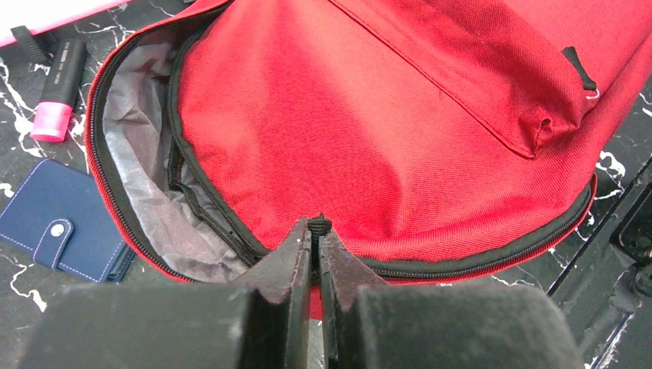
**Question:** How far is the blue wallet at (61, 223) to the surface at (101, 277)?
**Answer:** Around 2.2 inches.

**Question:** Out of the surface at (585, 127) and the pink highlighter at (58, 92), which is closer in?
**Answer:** The surface at (585, 127).

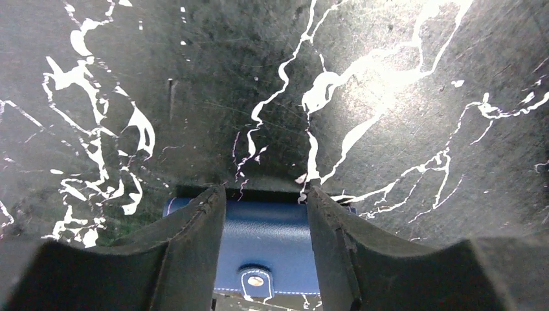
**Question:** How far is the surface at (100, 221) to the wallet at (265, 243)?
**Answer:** Around 4.4 inches.

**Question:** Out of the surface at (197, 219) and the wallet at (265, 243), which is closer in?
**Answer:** The surface at (197, 219).

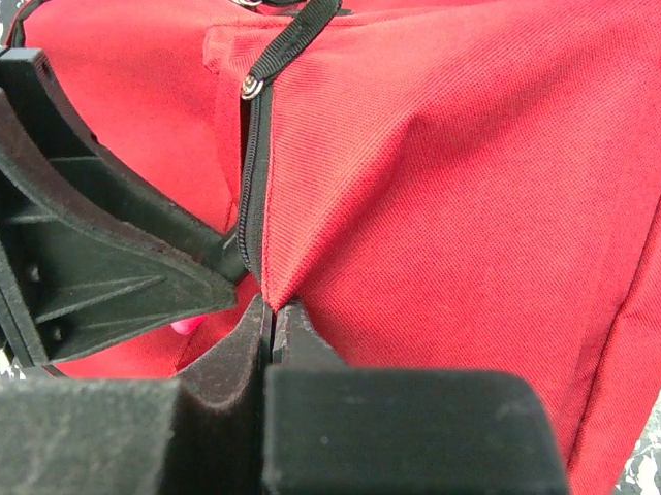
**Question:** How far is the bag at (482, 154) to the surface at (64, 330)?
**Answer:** Around 6.7 inches.

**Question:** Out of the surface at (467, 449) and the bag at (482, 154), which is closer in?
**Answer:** The surface at (467, 449).

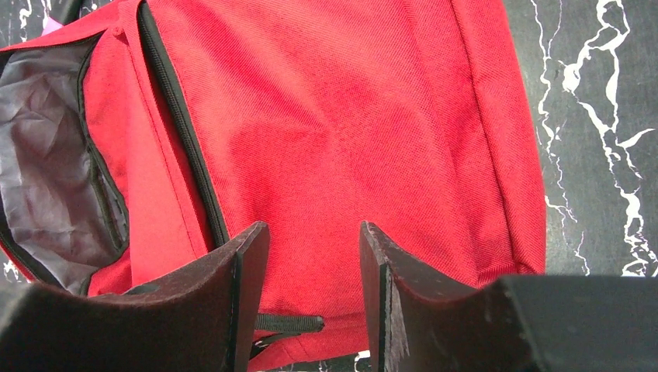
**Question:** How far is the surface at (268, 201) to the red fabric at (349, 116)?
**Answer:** Around 2.8 inches.

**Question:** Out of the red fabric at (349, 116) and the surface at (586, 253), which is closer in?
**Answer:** The red fabric at (349, 116).

